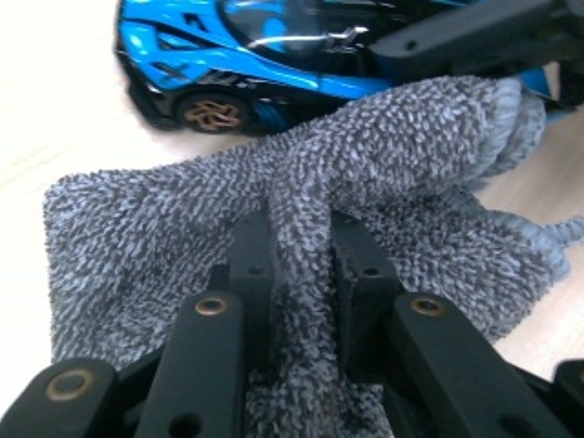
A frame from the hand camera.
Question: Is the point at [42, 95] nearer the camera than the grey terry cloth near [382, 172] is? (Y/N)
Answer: N.

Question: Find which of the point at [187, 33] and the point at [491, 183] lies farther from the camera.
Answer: The point at [491, 183].

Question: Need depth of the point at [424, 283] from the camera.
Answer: 8.6 cm.

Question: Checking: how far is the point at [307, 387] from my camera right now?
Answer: 6.6 cm.

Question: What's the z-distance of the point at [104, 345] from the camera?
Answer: 7.6 cm.

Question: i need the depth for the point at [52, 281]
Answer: 8.1 cm.

